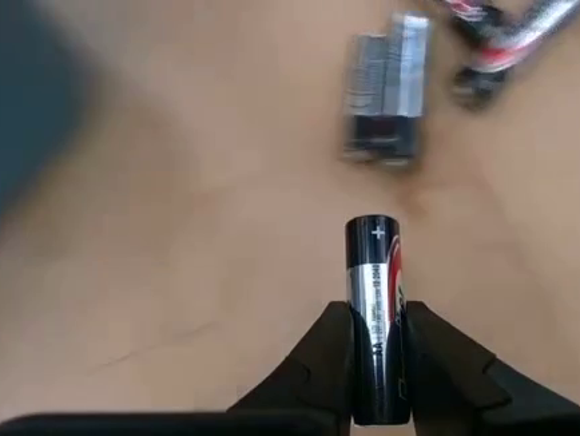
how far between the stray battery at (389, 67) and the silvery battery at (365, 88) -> Straight line: 1.0 cm.
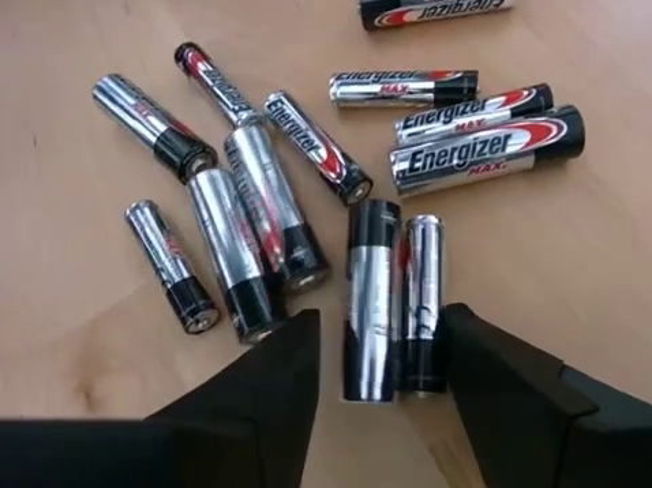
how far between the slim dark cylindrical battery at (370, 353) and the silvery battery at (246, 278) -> Straight line: 3.6 cm.
